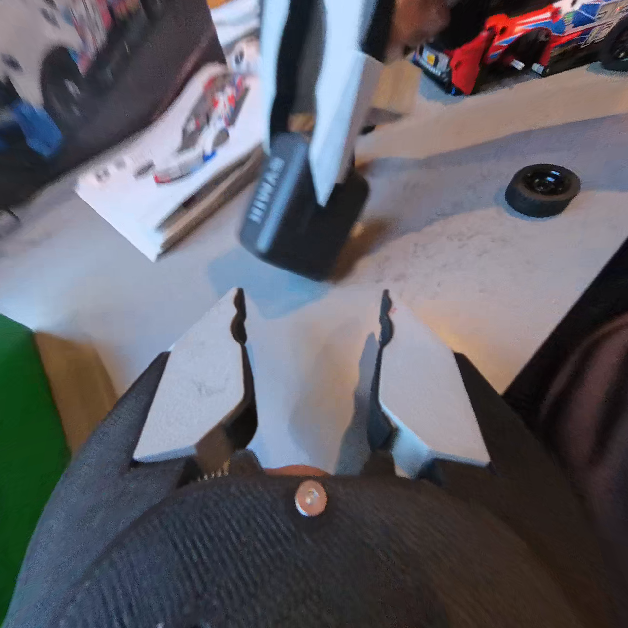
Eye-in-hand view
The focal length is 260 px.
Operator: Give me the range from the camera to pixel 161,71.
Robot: 335mm
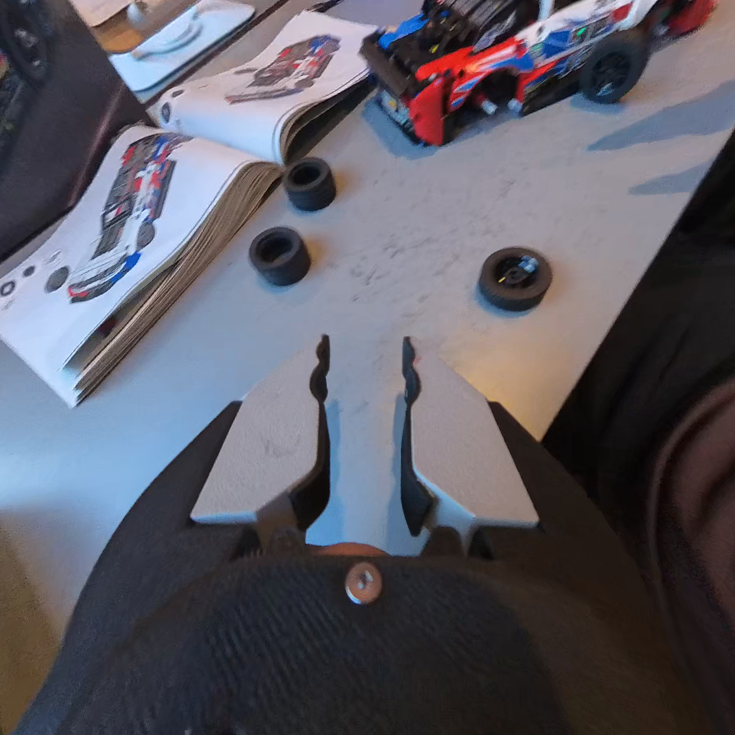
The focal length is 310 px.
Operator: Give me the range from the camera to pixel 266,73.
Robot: 361mm
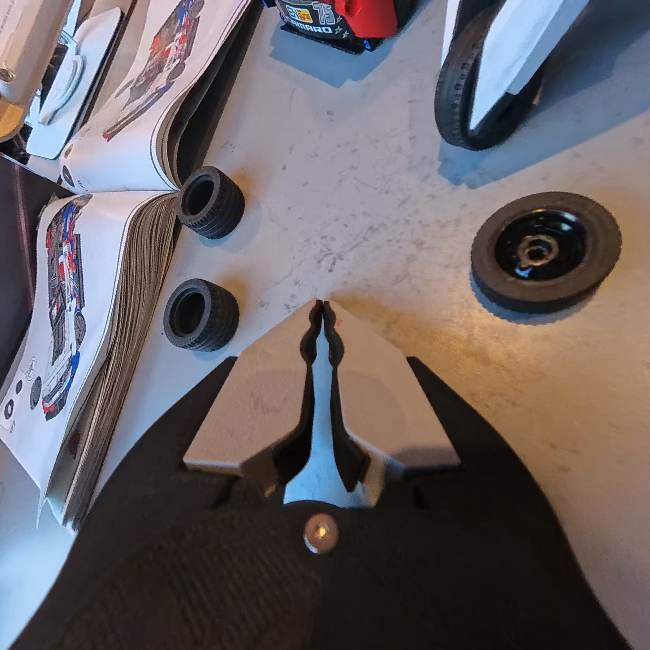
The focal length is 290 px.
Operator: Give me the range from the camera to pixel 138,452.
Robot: 66mm
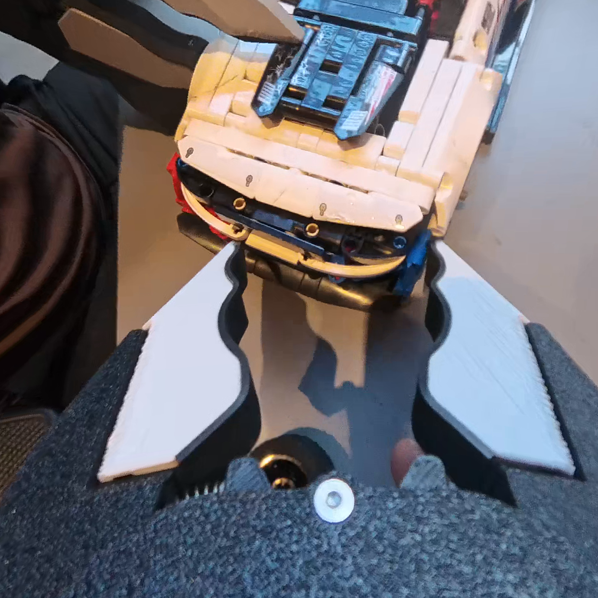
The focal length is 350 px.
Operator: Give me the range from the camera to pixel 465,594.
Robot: 43mm
